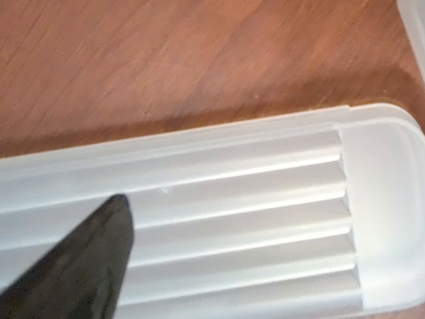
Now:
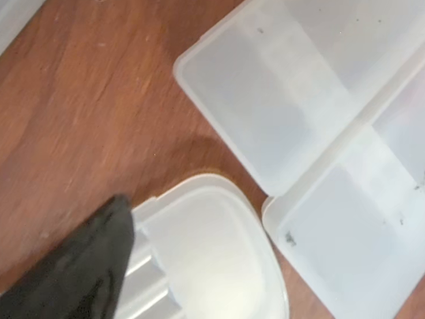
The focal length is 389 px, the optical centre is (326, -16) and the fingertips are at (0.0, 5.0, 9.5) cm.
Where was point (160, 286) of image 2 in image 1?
[338, 187]
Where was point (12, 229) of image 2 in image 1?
[234, 79]
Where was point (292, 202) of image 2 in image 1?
out of view
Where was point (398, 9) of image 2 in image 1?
out of view
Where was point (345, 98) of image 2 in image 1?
out of view
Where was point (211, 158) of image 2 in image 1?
[404, 94]
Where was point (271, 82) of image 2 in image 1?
out of view
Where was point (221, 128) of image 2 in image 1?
out of view
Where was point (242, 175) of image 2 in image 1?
out of view
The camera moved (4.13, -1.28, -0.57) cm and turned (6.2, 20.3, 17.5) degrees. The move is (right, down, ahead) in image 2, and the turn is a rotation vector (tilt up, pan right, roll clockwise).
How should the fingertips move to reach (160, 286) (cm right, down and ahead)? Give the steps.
Same point in image 1: (338, 187)
Lens distortion: small
Without the rotation = (338, 187) rotated by (-6.2, -20.3, -17.5) degrees = (269, 257)
Parallax in x = 269 - 160 = 109 px
Pixels from centre = 269 - 326 = -57 px
Depth = (focal length * move right - pixels from centre * move ahead) / parallax = (389 * 4.13 - (-57) * (-0.57)) / 109 = (1606.57 - 32.49) / 109 = 1574.08 / 109 = 14.4 cm
Right of the camera: about -6.2 cm
Down from the camera: about 10.5 cm
From the fingertips = (right, down, depth) - fingertips = (-6.2, 10.5, 14.4) - (0.0, 5.0, 9.5) = (-6.2, 5.5, 4.9) cm
Would the fingertips close on that exact spot? no
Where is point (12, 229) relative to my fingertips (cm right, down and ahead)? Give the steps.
Same point in image 1: (234, 79)
Lens distortion: small
Without the rotation = (234, 79) rotated by (-6.2, -20.3, -17.5) degrees = (112, 195)
Parallax in x = 112 - 12 = 100 px
Pixels from centre = 112 - 326 = -214 px
Depth = (focal length * move right - pixels from centre * move ahead) / parallax = (389 * 4.13 - (-214) * (-0.57)) / 100 = (1606.57 - 121.98) / 100 = 1484.59 / 100 = 14.8 cm
Right of the camera: about -12.0 cm
Down from the camera: about 8.7 cm
From the fingertips = (right, down, depth) - fingertips = (-12.0, 8.7, 14.8) - (0.0, 5.0, 9.5) = (-12.0, 3.7, 5.3) cm
Would the fingertips close on that exact spot? no
